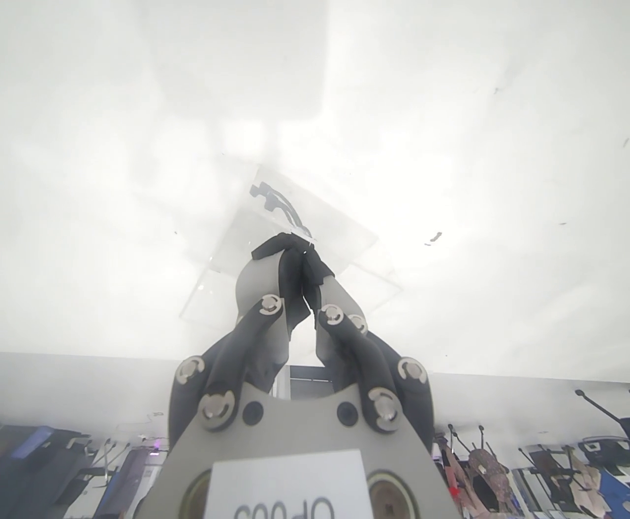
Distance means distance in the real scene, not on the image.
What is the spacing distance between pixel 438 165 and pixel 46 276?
0.282 m

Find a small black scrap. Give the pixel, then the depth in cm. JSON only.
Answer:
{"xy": [433, 239], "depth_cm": 14.7}

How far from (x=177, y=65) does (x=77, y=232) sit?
0.125m

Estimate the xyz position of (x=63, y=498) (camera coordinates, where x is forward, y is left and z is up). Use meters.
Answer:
(2.695, 2.948, -2.965)

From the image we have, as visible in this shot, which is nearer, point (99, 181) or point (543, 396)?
point (99, 181)

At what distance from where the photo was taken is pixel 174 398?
0.219ft

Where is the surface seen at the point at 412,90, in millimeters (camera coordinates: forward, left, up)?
(95, -47, 72)

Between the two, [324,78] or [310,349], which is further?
[310,349]

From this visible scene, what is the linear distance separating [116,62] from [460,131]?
0.152 meters

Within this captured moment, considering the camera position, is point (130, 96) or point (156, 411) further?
point (156, 411)

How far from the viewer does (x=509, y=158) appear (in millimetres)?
113

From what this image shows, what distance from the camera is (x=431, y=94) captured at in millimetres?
95

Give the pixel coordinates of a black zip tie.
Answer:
[278,204]

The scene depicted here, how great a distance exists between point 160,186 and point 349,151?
4.11 inches

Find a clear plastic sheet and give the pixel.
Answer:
(345,246)

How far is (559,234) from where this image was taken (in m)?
0.145

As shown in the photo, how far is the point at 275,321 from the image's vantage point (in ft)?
0.284

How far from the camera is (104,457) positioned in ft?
10.792

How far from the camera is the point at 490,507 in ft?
8.390

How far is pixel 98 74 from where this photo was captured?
0.091 meters
